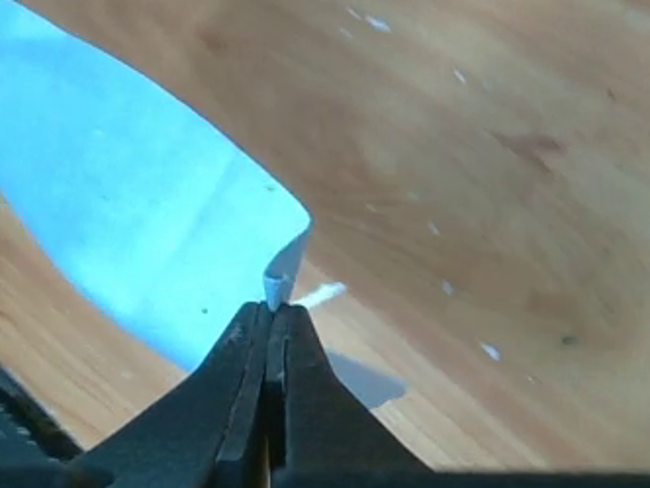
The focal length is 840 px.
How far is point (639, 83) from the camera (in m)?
0.274
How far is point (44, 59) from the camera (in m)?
0.159
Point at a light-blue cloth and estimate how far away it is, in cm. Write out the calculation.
Pixel: (163, 220)
Edges: (15, 208), (132, 70)
Size in the image = sqrt((132 - 15)^2 + (208 - 70)^2) = 181 px
Real size: about 3.6 cm
Distance = focal length * real size / size in the image = 840 * 3.6 / 181 = 16.7 cm
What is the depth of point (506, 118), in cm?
29.1
